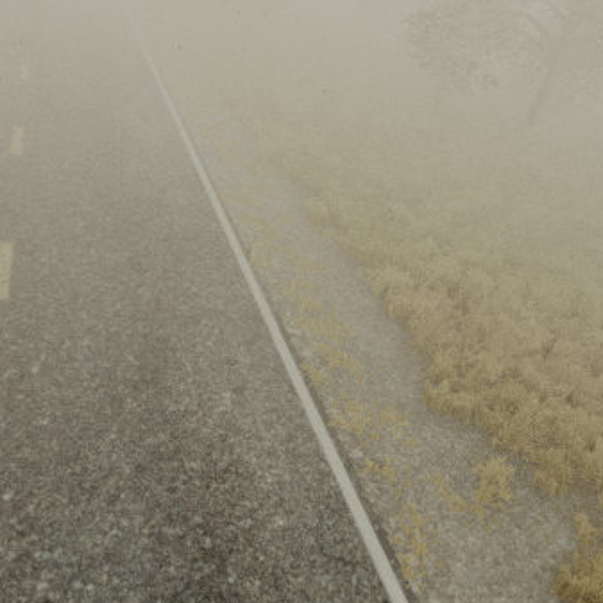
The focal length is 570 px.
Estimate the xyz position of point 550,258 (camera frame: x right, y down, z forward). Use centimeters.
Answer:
(580, -101, 1276)

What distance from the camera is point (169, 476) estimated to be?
6.30m

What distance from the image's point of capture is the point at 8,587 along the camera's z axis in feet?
16.8

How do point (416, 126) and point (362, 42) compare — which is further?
point (362, 42)

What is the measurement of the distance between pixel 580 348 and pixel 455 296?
2559 millimetres

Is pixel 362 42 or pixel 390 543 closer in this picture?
pixel 390 543

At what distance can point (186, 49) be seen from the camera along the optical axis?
23195 mm

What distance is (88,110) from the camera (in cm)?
1477

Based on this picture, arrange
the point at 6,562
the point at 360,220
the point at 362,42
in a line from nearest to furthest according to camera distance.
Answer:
the point at 6,562 → the point at 360,220 → the point at 362,42

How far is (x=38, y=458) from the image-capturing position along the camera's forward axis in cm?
621

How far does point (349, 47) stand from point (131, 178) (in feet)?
71.2

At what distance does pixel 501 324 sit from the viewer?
9.36 m

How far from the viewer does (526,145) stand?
66.5ft

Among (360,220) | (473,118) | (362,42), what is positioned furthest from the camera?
(362,42)

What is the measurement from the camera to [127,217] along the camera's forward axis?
1074 centimetres

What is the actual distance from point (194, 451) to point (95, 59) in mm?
15937

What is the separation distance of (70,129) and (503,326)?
34.4ft

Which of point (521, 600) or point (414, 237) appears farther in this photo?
point (414, 237)

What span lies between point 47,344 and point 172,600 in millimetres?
3801

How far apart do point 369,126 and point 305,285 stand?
973 centimetres

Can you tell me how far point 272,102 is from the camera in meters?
18.7

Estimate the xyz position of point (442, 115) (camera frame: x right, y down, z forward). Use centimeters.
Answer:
(584, -762, 2282)

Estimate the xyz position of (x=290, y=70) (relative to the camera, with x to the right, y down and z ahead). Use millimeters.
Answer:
(-322, -9271, 22977)
